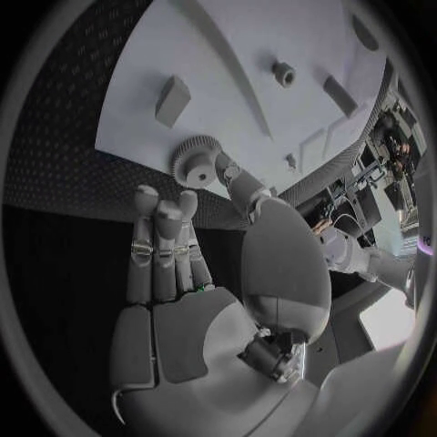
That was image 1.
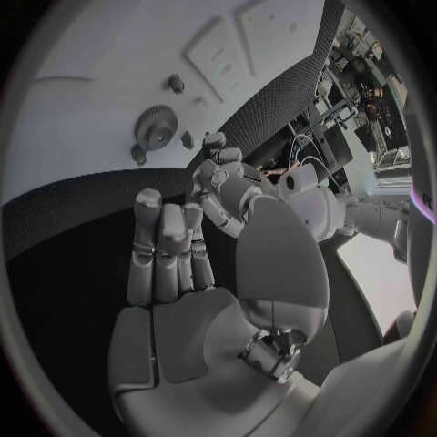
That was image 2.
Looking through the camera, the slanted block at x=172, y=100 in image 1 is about 6 cm away.
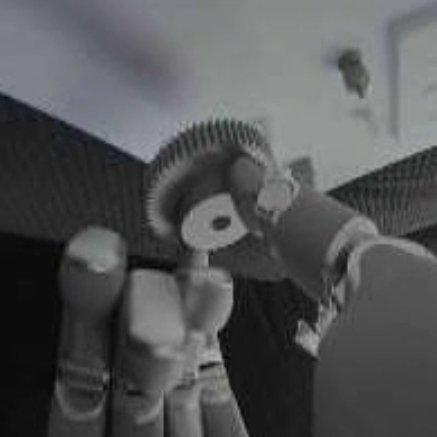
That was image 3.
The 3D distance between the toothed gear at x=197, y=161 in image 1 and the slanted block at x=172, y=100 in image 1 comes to 6 cm.
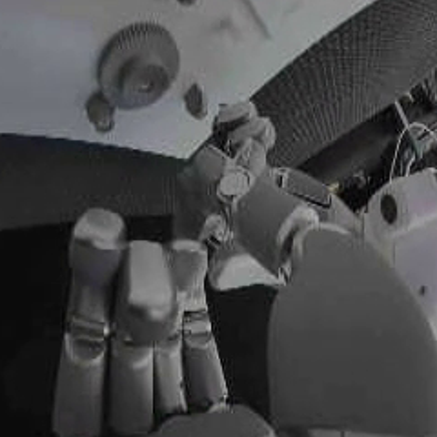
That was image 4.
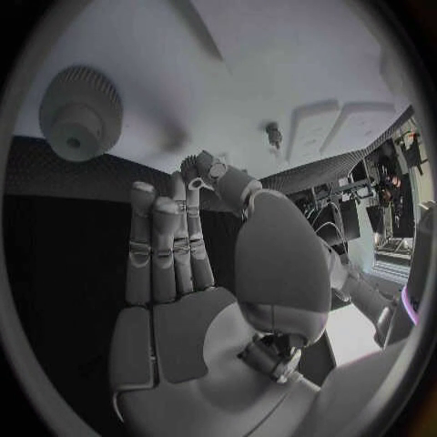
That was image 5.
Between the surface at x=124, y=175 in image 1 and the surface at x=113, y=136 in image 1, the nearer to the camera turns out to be the surface at x=113, y=136 in image 1.
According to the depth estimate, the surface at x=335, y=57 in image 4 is 28 cm from the camera.
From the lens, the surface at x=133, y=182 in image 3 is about 23 cm away.
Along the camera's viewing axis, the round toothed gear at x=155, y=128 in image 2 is 13 cm out.
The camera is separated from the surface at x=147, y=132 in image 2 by 13 cm.
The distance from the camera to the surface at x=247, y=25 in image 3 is 13 cm.
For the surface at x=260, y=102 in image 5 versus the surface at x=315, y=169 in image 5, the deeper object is the surface at x=315, y=169 in image 5.
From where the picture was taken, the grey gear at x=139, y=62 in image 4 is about 15 cm away.
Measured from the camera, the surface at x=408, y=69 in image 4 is 37 cm away.
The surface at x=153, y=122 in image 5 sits 8 cm from the camera.
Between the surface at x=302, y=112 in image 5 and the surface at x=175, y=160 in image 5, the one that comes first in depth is the surface at x=302, y=112 in image 5.
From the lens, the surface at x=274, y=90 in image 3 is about 17 cm away.
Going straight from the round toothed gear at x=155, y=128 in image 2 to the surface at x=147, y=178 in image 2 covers 14 cm.
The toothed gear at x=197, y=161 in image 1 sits 12 cm from the camera.
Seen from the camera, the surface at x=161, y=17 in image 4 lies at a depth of 15 cm.
